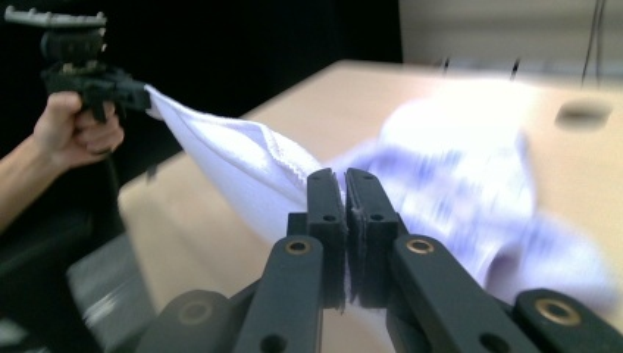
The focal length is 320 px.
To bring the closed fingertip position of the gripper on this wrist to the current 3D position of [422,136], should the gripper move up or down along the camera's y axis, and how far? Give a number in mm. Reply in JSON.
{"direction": "up", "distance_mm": 64}

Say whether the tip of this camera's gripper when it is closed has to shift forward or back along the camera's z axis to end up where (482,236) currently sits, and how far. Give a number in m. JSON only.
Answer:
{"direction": "forward", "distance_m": 0.169}

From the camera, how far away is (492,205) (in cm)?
30.7

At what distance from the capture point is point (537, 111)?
42.3 centimetres

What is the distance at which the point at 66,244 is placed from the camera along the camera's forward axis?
17.75 inches

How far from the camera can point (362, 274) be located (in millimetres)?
80

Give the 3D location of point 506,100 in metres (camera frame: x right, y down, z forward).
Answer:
(0.287, -0.112, 0.464)

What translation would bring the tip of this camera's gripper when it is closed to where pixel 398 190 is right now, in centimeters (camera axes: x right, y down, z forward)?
(9.1, 0.7, 24.7)

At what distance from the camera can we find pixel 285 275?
2.39 inches

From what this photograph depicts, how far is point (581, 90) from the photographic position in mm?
432

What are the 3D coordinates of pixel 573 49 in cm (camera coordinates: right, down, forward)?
(105.1, -51.0, 126.2)

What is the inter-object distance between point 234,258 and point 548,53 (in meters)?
1.578

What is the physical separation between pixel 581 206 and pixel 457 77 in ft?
1.127

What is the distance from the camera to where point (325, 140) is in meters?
0.532

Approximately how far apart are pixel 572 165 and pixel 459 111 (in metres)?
0.178

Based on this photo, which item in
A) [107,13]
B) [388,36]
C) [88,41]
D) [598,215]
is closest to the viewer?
[598,215]

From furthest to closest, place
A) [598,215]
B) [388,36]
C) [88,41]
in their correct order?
[388,36] > [88,41] > [598,215]

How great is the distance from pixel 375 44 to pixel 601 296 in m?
1.432

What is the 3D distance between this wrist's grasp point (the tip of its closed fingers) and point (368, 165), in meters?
0.306

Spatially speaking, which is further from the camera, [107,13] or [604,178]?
[107,13]

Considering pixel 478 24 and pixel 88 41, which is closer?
pixel 88 41

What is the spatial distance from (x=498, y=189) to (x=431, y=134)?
0.132 meters

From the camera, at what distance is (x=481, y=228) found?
288 mm

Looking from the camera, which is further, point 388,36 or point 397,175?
point 388,36

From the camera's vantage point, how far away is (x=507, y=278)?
0.817 feet

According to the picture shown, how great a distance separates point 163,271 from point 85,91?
0.228 m

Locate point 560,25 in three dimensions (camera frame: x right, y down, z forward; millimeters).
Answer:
(989, -598, 1250)
